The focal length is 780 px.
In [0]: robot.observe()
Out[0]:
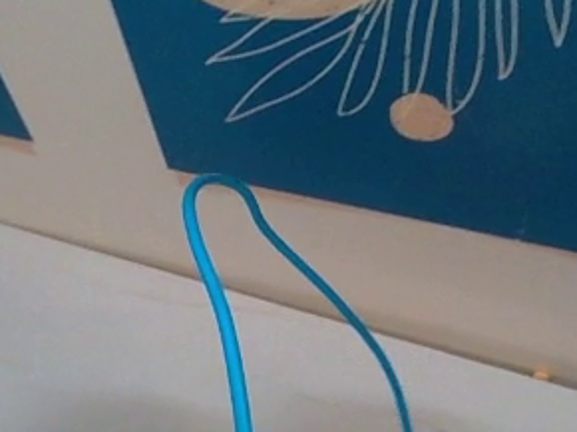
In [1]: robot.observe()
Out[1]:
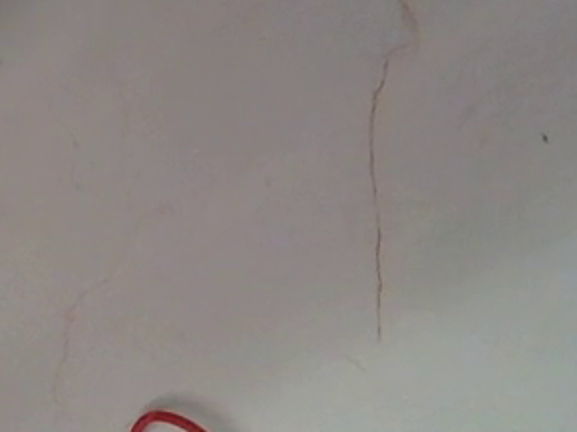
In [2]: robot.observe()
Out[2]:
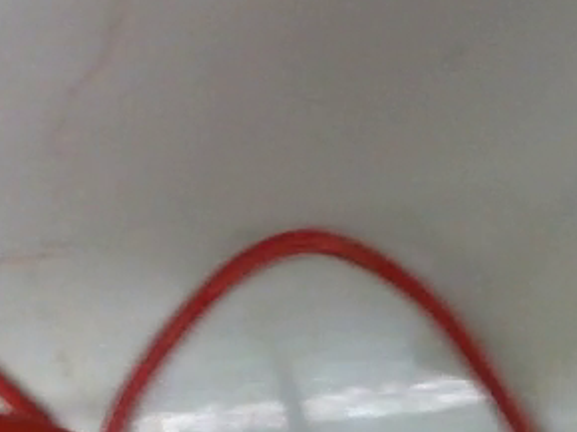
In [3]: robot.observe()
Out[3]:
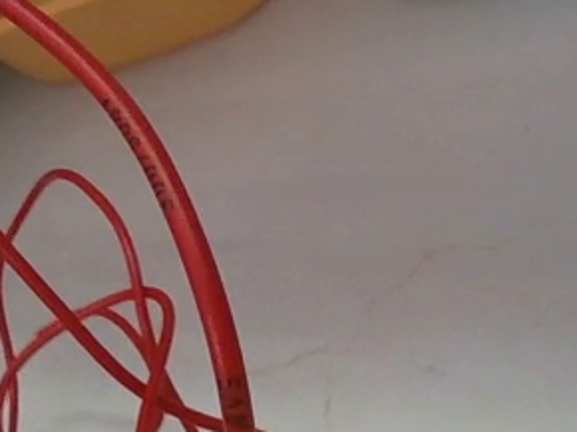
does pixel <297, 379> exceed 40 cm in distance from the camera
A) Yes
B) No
B) No

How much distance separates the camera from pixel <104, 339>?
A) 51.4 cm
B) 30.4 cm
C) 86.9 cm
B) 30.4 cm

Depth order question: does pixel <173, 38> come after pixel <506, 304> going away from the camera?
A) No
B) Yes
B) Yes

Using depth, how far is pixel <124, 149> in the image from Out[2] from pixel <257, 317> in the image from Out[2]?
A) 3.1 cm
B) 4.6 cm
A) 3.1 cm

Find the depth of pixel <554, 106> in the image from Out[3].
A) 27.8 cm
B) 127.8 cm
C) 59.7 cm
A) 27.8 cm

